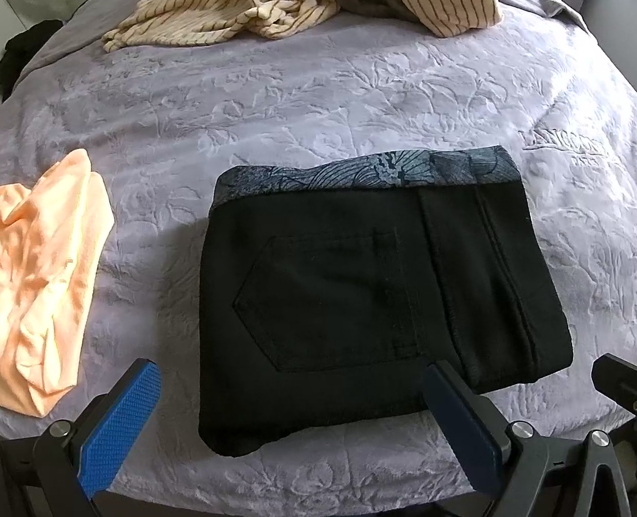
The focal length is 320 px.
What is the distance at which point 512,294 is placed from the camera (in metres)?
0.204

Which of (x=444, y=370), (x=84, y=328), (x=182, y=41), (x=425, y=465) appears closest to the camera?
(x=444, y=370)

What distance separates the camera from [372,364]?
7.71 inches

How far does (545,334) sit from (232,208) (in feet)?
0.835

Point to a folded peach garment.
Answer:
[14, 279]

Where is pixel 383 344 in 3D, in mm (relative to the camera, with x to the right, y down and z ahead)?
(44, 56, 202)

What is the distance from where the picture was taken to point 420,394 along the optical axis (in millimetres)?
185

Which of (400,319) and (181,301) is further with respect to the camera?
(181,301)

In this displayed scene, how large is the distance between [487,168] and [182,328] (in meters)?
0.297

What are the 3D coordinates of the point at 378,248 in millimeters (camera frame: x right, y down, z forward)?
(44, -7, 231)

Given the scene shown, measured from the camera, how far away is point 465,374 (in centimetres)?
18.6

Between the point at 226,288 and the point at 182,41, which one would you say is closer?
the point at 226,288

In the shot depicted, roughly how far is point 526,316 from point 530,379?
1.77 inches

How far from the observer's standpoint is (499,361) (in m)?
0.184

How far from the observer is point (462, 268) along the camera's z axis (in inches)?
8.70

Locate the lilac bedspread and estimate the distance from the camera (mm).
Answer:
(288,98), 358 mm

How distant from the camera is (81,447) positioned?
5.2cm

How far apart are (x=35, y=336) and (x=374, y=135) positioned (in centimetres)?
43.2

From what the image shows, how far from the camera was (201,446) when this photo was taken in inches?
8.48
